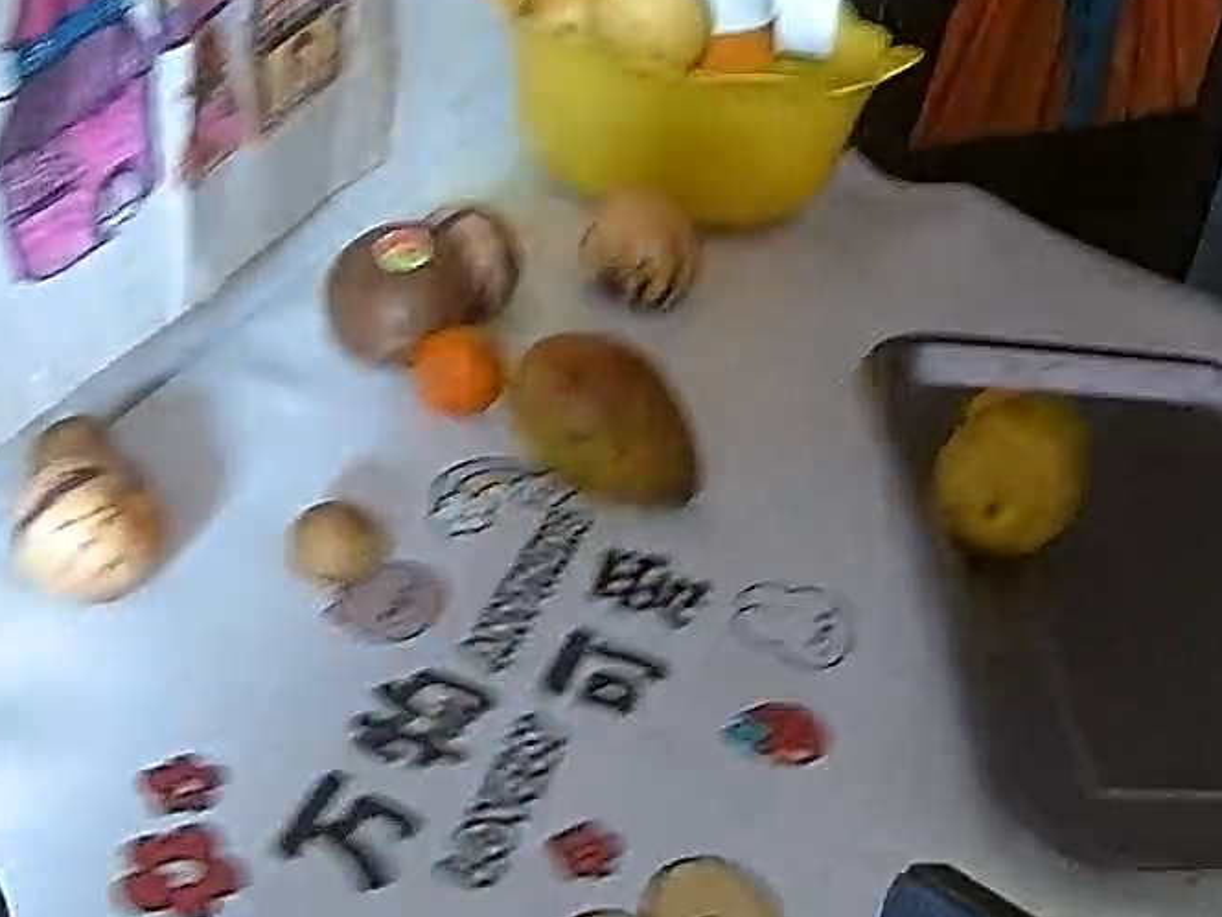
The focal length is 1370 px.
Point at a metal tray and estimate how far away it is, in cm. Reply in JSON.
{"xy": [1202, 684], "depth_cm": 42.5}
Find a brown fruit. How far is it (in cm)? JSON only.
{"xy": [599, 418], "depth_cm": 46.2}
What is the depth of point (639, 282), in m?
0.591
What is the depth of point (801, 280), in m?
0.641
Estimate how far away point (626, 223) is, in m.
0.585
